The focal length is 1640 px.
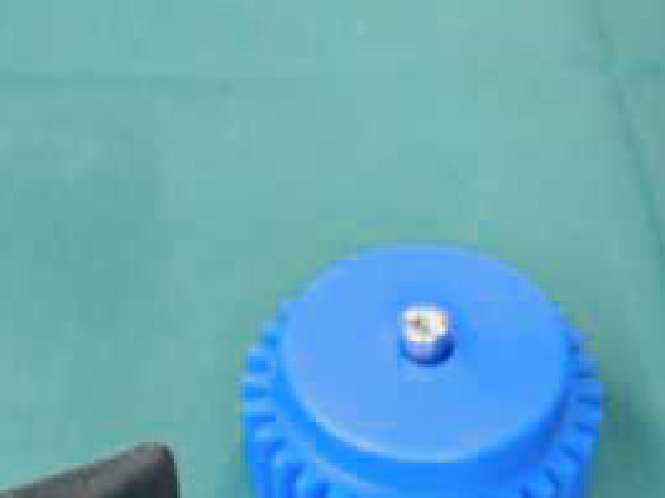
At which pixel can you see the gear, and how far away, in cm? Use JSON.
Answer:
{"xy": [423, 413], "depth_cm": 39.3}

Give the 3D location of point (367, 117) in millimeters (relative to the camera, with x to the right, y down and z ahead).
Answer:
(11, -41, 529)

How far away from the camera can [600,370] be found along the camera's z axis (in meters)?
0.46

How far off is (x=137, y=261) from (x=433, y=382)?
0.12m

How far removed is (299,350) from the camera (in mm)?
408

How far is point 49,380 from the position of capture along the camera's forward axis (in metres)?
0.45

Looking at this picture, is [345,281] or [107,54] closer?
[345,281]

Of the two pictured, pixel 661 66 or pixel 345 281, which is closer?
pixel 345 281

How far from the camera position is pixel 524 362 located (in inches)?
15.95

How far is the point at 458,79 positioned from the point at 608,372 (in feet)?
0.43

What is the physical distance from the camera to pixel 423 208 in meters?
0.50

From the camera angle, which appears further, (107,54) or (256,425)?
(107,54)

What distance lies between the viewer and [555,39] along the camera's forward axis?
1.832ft

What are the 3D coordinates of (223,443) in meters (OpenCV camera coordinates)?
(-0.029, 0.052, 0.437)

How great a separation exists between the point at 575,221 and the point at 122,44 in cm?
16.3

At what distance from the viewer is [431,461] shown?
0.38 meters

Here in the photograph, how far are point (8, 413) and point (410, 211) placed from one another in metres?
0.14

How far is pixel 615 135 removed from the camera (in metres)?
0.52
